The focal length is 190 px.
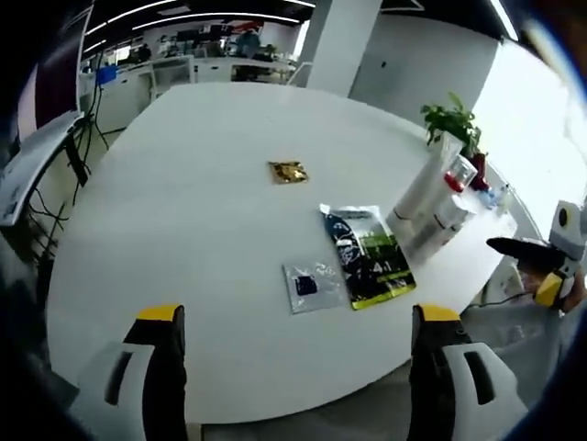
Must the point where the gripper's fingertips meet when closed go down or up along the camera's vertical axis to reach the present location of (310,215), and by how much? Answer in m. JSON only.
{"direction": "up", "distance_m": 0.056}

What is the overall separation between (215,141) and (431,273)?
48.9 centimetres

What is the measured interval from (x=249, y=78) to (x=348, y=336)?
11.637ft

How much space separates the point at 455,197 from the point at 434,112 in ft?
2.92

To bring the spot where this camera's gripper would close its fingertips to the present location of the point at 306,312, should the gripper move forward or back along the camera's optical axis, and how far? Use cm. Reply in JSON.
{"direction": "forward", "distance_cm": 6.6}

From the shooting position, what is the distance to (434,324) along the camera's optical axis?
0.06m

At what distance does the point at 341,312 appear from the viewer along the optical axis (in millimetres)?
197

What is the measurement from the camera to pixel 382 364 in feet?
0.52

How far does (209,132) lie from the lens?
1.258 ft

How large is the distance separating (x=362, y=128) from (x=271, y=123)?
0.37m

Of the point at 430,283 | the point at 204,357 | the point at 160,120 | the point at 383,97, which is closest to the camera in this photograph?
the point at 204,357

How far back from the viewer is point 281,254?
23.0cm

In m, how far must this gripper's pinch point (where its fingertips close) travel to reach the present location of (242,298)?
0.09

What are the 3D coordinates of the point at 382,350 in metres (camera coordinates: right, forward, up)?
(0.100, 0.172, -0.152)

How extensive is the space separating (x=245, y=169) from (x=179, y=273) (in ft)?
0.67

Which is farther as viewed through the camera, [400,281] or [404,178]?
[404,178]

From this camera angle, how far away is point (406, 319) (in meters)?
0.20

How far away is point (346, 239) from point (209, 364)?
228 millimetres

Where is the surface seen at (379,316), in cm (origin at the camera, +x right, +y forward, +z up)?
(10.0, 20.0, -11.8)

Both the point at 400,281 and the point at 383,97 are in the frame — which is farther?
the point at 383,97

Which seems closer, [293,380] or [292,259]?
[293,380]

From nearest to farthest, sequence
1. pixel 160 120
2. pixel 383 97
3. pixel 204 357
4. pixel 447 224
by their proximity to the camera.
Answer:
pixel 204 357, pixel 447 224, pixel 160 120, pixel 383 97

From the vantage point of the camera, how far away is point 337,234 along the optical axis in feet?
0.87

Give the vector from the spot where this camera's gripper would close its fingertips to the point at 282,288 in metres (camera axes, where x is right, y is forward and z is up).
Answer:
(-0.014, 0.079, -0.025)

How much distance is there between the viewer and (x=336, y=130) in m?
0.55

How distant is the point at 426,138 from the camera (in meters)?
0.98

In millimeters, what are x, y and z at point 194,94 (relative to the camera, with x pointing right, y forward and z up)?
(-416, 584, 509)
